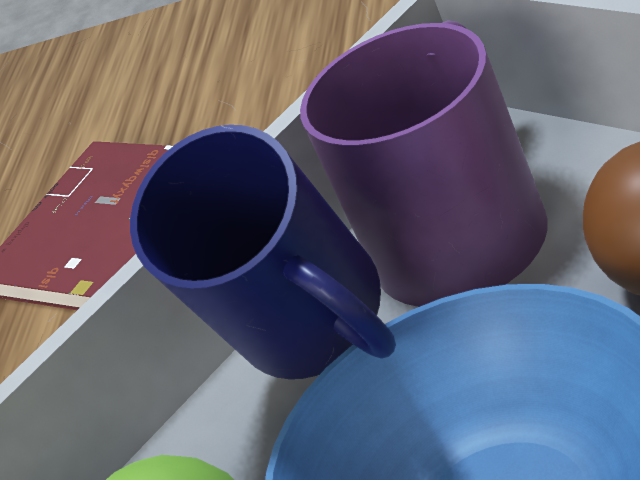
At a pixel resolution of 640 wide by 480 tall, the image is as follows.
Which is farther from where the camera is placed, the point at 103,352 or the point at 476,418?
the point at 103,352

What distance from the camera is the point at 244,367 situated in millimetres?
698

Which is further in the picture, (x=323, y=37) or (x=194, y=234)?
(x=323, y=37)

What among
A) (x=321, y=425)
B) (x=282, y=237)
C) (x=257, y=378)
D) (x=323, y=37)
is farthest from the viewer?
(x=323, y=37)

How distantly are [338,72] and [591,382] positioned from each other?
192 millimetres

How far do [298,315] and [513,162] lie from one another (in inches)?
5.24

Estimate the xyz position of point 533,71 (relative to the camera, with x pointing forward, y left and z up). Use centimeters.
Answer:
(74.2, -10.5, 8.3)

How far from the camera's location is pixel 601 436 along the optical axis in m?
0.575

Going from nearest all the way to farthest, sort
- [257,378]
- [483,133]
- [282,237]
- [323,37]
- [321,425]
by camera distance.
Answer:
[282,237] → [321,425] → [483,133] → [257,378] → [323,37]

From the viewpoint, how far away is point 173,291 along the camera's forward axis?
57.1 centimetres

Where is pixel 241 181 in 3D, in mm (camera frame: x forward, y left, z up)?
(617, 32, 24)

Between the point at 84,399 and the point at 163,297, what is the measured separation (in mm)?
58

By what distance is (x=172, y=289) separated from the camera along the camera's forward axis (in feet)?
1.860

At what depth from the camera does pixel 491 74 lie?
2.111ft

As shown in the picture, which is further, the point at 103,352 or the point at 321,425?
the point at 103,352

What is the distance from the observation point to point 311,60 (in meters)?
0.897

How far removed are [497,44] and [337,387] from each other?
0.227 meters

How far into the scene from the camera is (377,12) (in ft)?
2.990

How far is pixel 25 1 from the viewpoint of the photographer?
10.037 feet

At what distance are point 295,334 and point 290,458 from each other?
0.049 metres

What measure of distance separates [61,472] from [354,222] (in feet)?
0.554

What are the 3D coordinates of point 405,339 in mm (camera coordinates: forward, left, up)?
(611, -35, -40)

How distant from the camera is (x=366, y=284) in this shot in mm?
620
